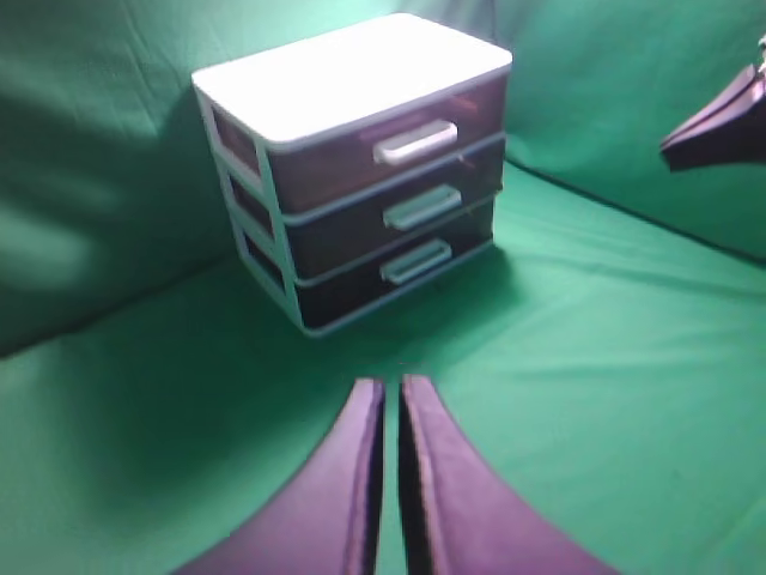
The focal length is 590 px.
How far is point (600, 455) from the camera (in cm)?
62.9
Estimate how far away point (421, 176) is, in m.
0.730
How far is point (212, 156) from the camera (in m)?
0.826
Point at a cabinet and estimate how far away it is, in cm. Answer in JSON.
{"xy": [360, 168], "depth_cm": 67.0}
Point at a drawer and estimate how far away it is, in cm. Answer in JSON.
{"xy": [395, 144], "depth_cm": 66.7}
